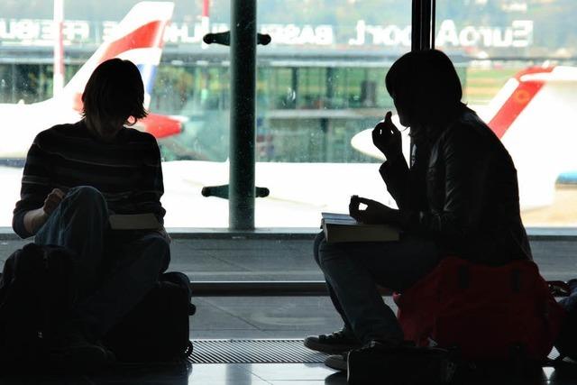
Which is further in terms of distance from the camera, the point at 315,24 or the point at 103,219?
the point at 315,24

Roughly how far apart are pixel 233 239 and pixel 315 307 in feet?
4.56

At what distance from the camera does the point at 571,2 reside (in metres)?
12.0

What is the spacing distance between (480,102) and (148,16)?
182cm

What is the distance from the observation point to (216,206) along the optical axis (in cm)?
1128

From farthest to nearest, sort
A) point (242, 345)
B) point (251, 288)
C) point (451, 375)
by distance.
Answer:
point (251, 288) → point (242, 345) → point (451, 375)

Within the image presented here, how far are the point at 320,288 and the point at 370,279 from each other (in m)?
3.91

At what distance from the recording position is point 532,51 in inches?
460

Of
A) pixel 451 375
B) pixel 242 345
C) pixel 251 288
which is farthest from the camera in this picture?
pixel 251 288

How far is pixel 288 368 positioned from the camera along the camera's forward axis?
7.24 meters

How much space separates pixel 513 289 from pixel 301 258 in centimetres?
520

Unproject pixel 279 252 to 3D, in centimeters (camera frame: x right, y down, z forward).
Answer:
(-4, 31, 1170)

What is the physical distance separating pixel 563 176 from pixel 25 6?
3.19 m

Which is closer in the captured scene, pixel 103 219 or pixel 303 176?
pixel 103 219

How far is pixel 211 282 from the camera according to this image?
1068 centimetres

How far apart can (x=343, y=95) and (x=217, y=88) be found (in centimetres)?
64

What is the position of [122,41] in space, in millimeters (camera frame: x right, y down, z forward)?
(-807, -735, 11101)

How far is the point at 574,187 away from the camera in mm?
12459

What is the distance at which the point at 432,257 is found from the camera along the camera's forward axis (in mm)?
6897

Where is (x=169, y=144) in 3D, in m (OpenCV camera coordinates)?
(-0.58, -0.24, 11.26)

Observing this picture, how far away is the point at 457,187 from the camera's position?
22.0ft

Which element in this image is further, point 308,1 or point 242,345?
point 308,1

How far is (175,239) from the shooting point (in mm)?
11423
